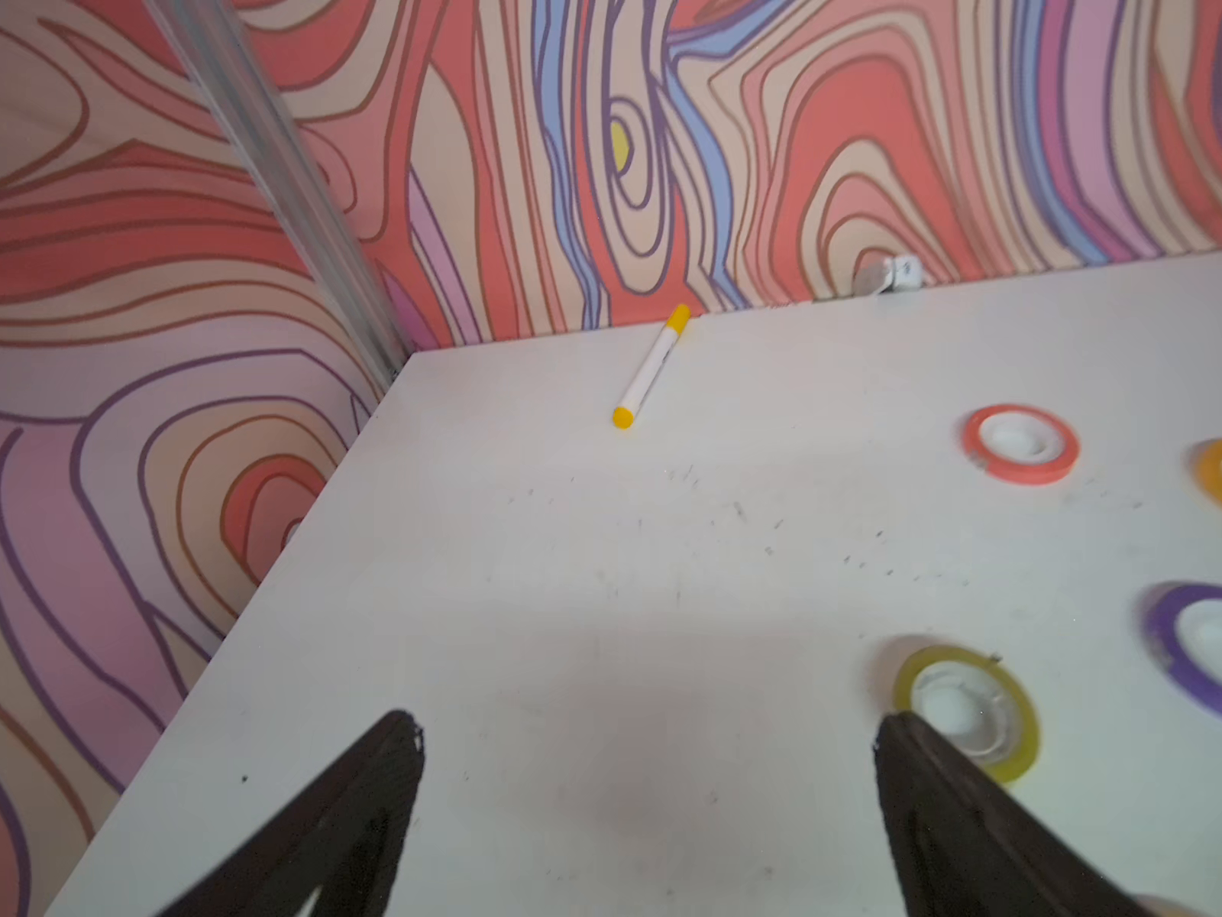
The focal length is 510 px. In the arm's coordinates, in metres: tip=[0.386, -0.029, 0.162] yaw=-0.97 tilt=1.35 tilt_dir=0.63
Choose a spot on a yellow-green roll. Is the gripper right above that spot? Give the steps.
Yellow-green roll: pixel (965, 706)
Spot straight below the gripper: (704, 915)
Error right in the picture ≈ 0.112 m
Error up in the picture ≈ 0.057 m
Picture right, in the arm's axes = (cos(yaw), sin(yaw)) = (cos(-0.97), sin(-0.97)) = (0.565, -0.825)
Picture up, in the arm's axes = (-sin(yaw), cos(yaw)) = (0.825, 0.565)
Move = error right × picture right + error up × picture up = 0.112 × (0.565, -0.825) + 0.057 × (0.825, 0.565) = (0.110, -0.060) m
New position = tip + move = (0.386, -0.029) + (0.110, -0.060) = (0.496, -0.089) m
Length of the move = √(0.110² + (-0.060)²) = 0.125 m
Lined up (within 0.02 m)? 0.125 ≥ 0.02, so no
